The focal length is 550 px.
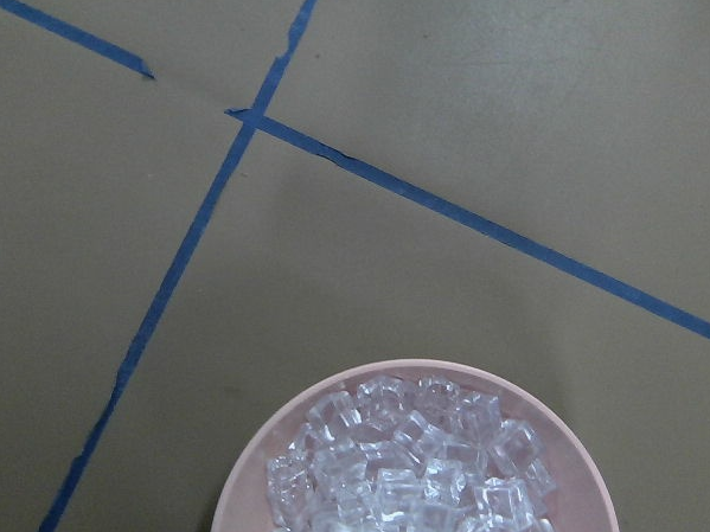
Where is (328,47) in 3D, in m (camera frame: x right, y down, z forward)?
(-0.018, -0.150, 0.377)

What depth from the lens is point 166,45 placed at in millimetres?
378

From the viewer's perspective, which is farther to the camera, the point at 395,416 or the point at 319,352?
the point at 319,352

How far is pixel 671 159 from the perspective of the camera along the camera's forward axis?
0.373 m

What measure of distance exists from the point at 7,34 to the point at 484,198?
0.347m

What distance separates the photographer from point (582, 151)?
373 mm

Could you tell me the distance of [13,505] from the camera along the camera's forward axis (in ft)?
1.197

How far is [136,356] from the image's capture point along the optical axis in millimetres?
369

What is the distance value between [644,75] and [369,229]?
8.55 inches

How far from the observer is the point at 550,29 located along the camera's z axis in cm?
37.7

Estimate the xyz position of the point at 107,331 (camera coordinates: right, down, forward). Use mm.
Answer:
(-167, 44, 370)

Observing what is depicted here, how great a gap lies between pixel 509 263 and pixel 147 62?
283 mm

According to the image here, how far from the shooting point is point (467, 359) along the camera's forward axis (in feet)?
1.205

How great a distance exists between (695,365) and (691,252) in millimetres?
76

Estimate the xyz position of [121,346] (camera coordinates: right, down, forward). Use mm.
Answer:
(-157, 54, 369)

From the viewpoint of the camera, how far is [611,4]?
1.238 feet

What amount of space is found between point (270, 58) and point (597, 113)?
0.227m

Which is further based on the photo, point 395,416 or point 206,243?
point 206,243

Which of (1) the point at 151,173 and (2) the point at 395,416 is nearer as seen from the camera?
(2) the point at 395,416

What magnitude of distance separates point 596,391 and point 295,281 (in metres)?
0.215

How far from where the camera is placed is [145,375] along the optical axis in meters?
0.368
